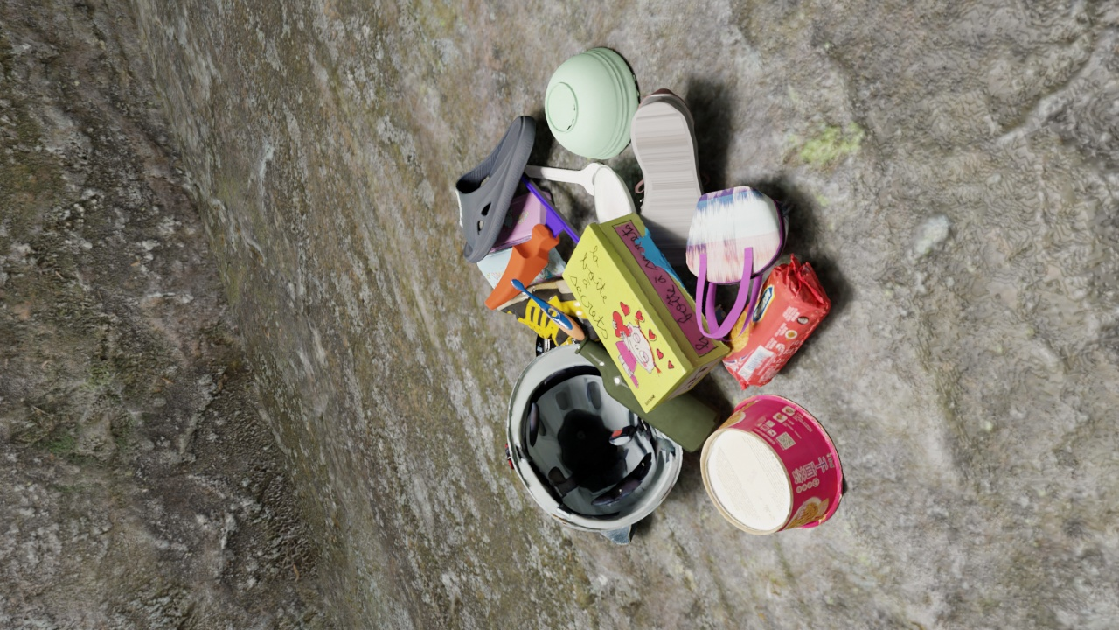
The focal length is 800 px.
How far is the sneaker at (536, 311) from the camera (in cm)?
124.9
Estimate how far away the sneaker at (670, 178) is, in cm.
100.7
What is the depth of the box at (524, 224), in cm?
132.9
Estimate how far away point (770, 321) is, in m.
0.893
